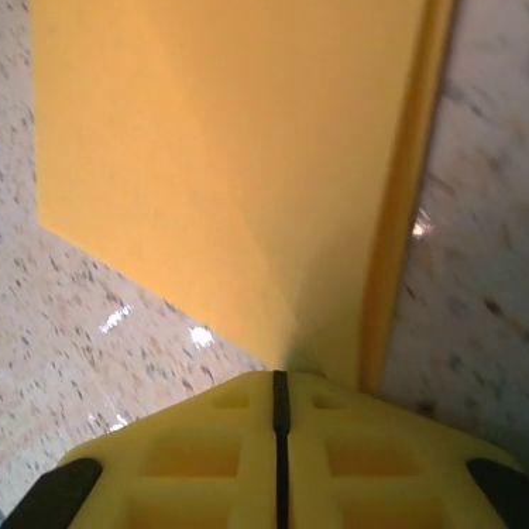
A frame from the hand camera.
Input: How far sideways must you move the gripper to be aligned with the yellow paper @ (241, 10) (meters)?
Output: 0.006 metres to the left.
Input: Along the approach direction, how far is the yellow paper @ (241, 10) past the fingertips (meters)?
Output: 0.016 metres.
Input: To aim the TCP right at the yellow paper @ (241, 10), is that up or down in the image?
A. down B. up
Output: B. up
